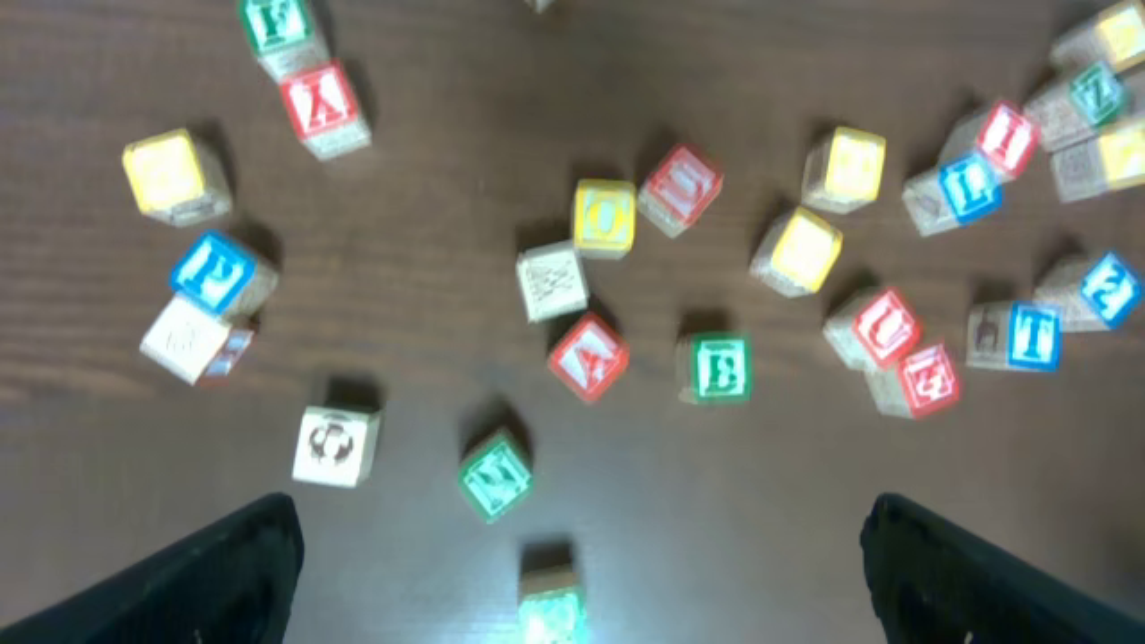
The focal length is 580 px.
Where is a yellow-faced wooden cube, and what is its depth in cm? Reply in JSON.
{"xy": [176, 177], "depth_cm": 27.1}
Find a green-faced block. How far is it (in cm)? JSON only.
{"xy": [494, 480], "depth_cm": 27.9}
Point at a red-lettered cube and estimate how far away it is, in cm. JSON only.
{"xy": [591, 355], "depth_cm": 28.6}
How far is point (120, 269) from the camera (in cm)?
29.5
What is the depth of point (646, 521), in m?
0.315
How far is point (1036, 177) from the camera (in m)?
0.351
